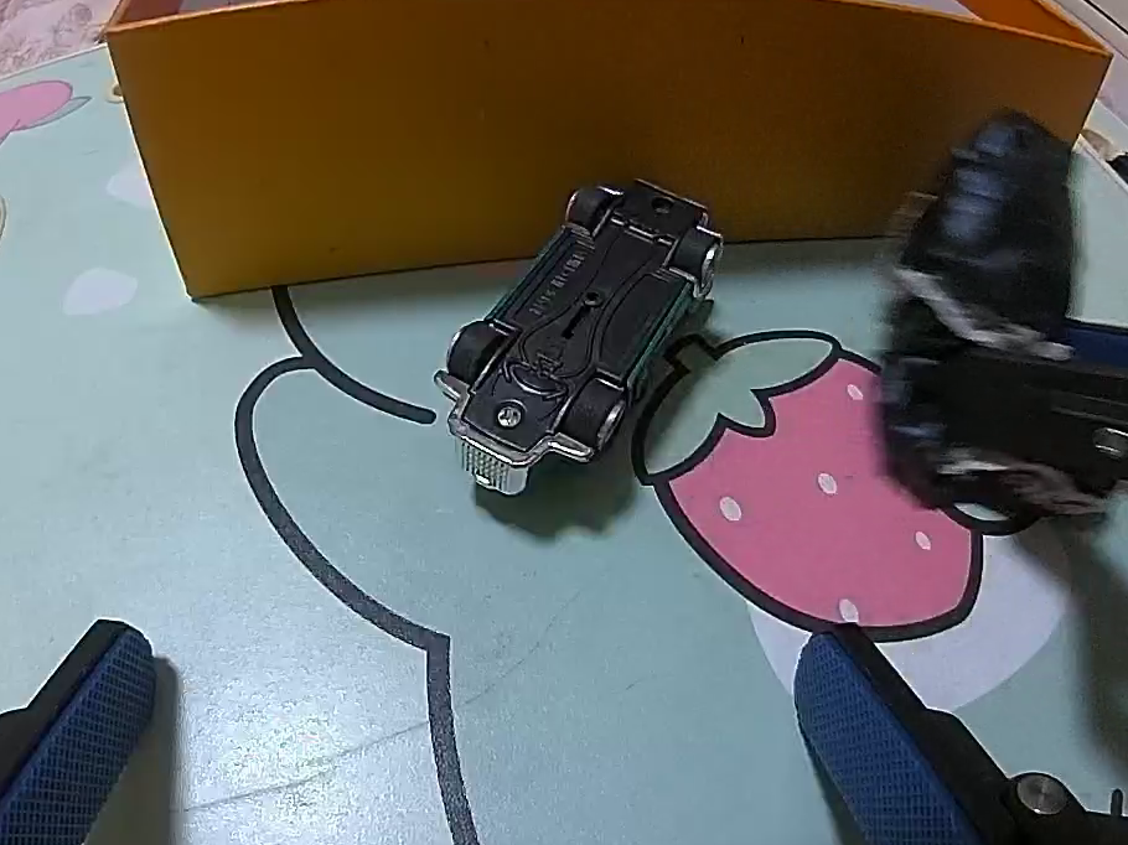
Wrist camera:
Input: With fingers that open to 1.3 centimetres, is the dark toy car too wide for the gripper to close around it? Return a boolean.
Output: True
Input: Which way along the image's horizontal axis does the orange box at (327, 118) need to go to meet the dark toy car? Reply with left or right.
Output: right
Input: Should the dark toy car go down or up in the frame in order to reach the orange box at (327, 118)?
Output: up
